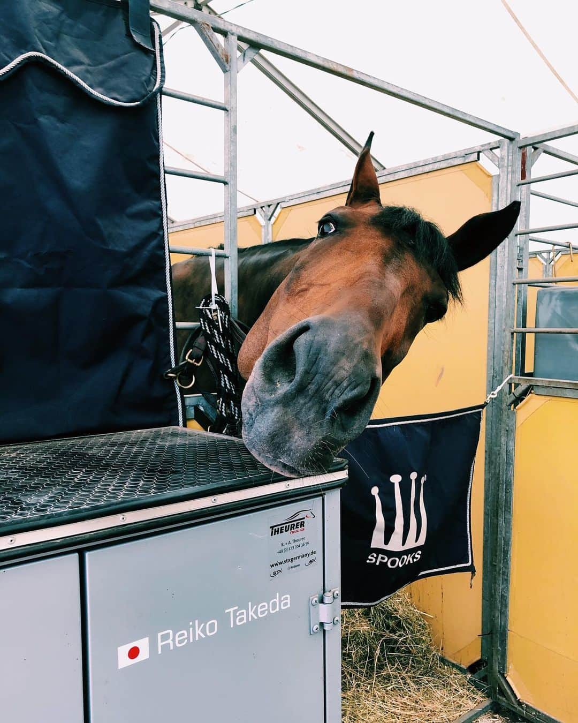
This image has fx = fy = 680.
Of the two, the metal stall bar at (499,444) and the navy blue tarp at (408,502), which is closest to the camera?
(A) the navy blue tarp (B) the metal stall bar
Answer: A
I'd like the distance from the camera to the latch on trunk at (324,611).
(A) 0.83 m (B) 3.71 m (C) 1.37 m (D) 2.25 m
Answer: C
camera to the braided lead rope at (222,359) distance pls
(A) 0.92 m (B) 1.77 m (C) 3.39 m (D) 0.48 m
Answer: B
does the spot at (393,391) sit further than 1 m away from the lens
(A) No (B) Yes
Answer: B
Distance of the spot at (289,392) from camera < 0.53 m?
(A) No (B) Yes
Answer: A
